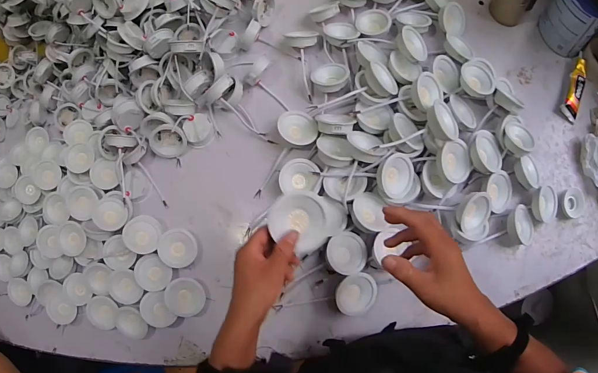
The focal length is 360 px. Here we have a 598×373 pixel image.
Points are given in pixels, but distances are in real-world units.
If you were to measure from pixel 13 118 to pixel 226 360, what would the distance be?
881 mm

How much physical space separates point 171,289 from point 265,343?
0.19 metres

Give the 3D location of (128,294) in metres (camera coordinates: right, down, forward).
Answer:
(-0.320, 0.225, 0.624)

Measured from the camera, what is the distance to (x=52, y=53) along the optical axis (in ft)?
2.26

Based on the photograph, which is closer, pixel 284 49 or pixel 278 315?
pixel 278 315

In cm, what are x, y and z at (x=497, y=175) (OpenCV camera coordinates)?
(34.6, -0.5, 55.6)

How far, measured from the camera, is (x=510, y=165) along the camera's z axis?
0.59 metres

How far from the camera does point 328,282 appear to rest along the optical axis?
600mm

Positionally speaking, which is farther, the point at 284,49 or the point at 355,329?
the point at 284,49

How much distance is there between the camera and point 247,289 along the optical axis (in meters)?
0.37

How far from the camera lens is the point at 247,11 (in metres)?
0.71

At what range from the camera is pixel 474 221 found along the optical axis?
54.5 cm

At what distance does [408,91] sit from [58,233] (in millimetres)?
735

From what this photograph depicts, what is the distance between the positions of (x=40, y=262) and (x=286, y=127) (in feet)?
2.03

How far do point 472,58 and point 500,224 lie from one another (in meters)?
0.32

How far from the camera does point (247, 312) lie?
0.36m

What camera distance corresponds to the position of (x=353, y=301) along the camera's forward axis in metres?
0.57

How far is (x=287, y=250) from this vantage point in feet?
1.31

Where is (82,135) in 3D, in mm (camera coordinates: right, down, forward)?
(-479, -101, 688)

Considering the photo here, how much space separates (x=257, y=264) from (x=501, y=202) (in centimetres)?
45.0
